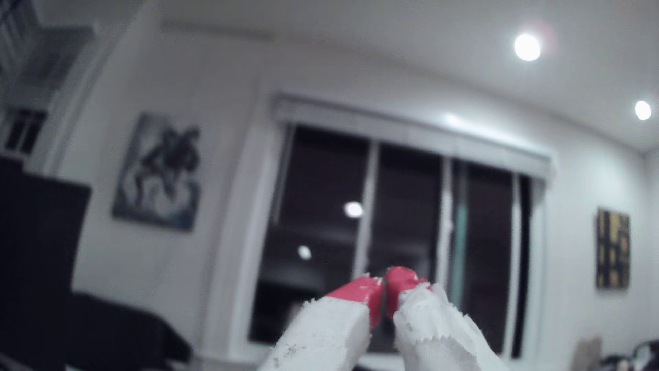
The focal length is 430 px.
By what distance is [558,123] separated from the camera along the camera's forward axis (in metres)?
2.13

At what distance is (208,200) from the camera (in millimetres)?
1757

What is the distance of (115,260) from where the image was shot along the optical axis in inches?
63.72

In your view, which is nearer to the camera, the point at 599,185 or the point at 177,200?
the point at 177,200

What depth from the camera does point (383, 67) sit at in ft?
6.71

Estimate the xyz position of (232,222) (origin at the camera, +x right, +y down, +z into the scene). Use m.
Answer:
(-0.476, 0.119, 1.732)

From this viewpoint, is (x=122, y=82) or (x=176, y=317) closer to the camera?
(x=176, y=317)

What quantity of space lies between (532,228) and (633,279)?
2.912 feet

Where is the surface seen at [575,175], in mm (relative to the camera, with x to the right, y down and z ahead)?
(1277, -103, 2041)

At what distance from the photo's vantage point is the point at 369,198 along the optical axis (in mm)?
1871

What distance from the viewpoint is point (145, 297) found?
1601 mm

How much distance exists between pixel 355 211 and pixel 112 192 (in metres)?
1.14

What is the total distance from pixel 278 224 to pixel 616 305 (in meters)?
1.92

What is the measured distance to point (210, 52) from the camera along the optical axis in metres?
1.96

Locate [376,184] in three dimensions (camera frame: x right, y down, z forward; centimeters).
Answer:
(13.5, -4.4, 189.5)

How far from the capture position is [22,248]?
636mm

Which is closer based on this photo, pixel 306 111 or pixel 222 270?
pixel 222 270

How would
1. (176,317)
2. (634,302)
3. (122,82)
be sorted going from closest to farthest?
1. (176,317)
2. (122,82)
3. (634,302)

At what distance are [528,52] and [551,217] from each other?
2.756 ft

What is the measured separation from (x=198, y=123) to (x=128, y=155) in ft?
1.26

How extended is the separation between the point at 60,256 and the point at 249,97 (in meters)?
1.39

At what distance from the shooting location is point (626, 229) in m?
2.01

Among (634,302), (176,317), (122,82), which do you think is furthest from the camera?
(634,302)
